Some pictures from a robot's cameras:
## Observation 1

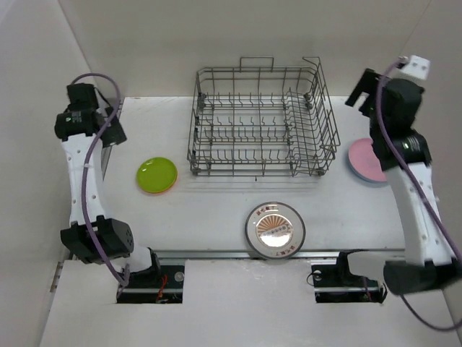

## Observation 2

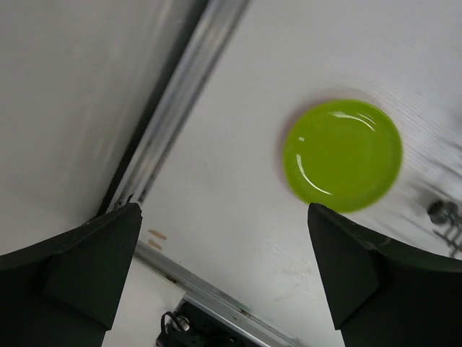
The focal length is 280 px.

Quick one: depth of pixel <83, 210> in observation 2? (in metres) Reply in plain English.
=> 0.477 m.
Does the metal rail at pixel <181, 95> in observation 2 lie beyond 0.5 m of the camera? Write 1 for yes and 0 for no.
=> 0
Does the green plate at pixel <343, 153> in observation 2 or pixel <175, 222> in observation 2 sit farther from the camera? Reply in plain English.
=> Pixel <175, 222> in observation 2 is the more distant one.
